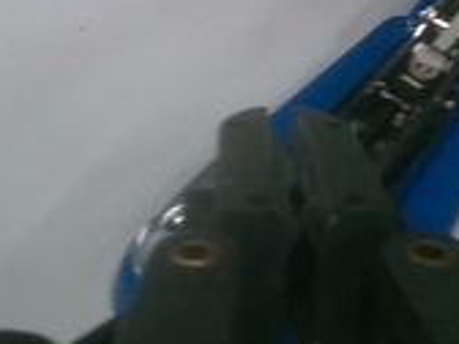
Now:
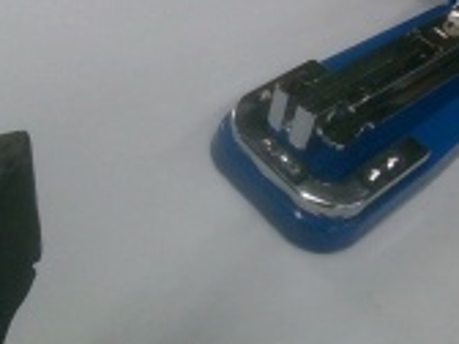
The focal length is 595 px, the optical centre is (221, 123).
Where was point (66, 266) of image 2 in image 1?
out of view
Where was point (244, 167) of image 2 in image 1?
hidden
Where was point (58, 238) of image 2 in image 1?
out of view
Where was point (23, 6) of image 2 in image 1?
out of view
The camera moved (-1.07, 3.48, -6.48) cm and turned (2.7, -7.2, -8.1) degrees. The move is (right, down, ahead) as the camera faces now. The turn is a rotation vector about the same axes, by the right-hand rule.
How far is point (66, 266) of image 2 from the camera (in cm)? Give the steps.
In image 1: out of view, so can't triangulate
Estimated depth ≈ 16.7 cm
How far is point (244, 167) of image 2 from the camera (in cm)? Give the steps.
In image 1: hidden, so can't triangulate
Estimated depth ≈ 18.5 cm
